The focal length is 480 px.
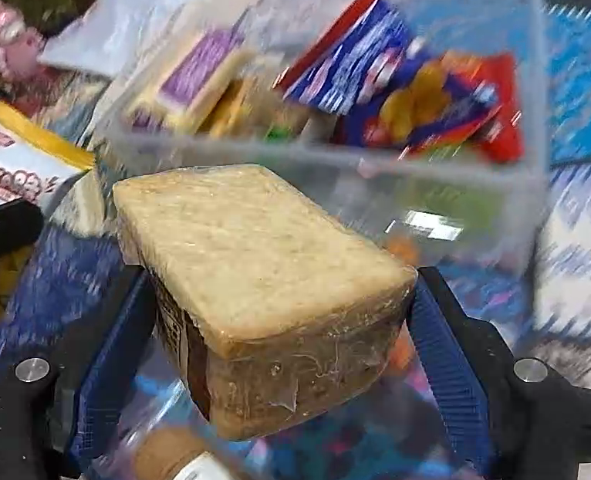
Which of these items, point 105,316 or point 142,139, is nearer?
point 105,316

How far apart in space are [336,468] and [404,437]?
0.031m

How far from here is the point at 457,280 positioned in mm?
229

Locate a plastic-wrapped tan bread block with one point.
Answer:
(261,258)

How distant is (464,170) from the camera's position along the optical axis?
0.603ft

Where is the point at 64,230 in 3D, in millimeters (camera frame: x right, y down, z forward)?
(-174, -2, 332)

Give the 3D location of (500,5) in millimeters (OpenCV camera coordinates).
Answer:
(183, -197, 353)

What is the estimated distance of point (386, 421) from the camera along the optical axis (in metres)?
0.194

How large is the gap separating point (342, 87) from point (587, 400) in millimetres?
212

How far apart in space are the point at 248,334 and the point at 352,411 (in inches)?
5.00

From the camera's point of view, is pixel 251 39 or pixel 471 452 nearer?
pixel 471 452

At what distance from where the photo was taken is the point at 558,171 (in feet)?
0.827

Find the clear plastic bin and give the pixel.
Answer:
(531, 142)

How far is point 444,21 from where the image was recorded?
0.352 meters

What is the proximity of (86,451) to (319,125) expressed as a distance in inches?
8.73

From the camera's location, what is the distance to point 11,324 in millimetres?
285

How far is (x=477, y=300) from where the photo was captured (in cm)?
21.9

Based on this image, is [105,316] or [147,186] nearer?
[105,316]

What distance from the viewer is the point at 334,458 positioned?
0.188 meters
